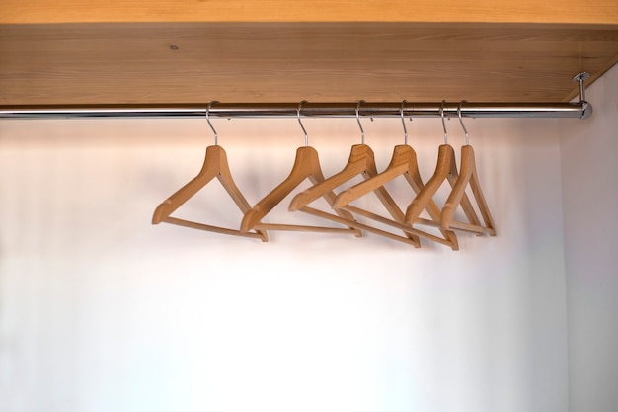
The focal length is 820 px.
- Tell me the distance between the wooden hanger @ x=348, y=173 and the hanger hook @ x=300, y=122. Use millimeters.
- 159 mm.
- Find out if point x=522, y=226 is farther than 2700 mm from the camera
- No.
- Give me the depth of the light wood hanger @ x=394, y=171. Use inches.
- 56.8 in.
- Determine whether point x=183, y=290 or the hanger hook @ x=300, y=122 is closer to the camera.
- The hanger hook @ x=300, y=122.
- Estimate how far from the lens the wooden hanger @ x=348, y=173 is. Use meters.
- 1.459 m.
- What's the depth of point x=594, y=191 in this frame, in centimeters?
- 159.8 cm.
